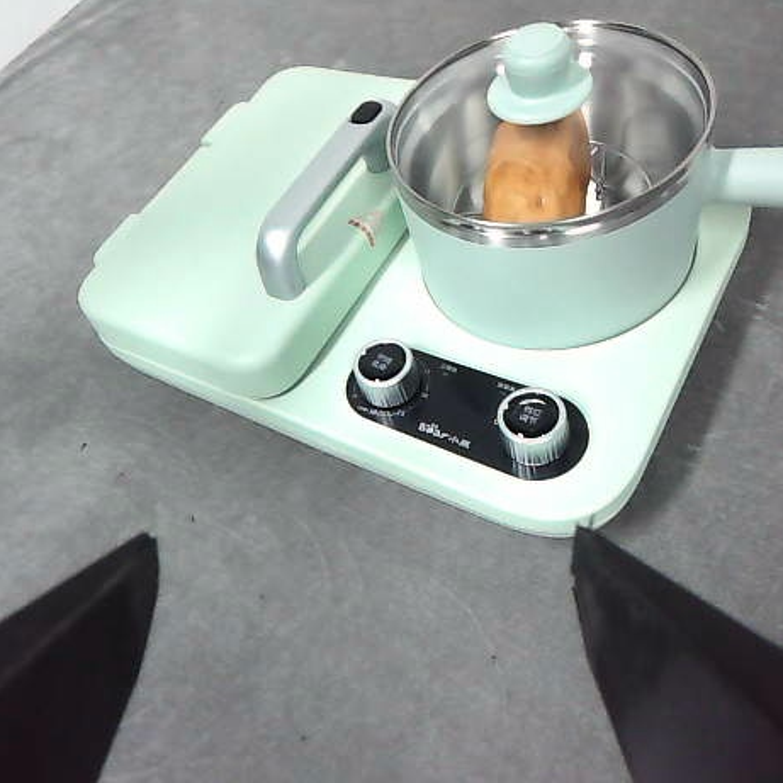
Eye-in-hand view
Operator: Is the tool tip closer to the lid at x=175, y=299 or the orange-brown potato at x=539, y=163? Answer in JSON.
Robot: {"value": "orange-brown potato"}
